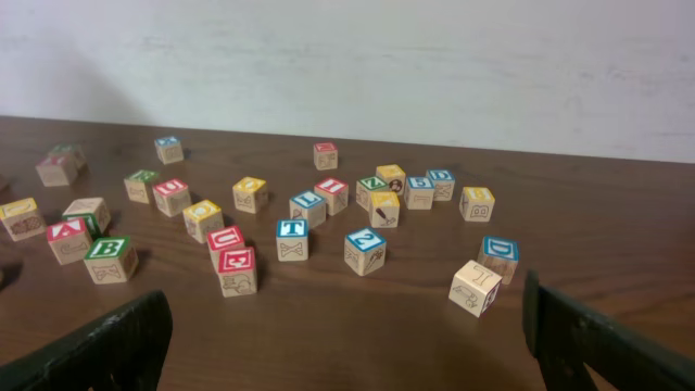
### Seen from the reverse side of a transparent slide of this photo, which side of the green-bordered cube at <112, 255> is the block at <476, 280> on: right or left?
left

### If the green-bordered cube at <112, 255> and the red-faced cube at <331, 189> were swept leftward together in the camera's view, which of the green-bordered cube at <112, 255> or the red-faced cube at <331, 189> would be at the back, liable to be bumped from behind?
the red-faced cube

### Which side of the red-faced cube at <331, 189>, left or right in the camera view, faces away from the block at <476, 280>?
left

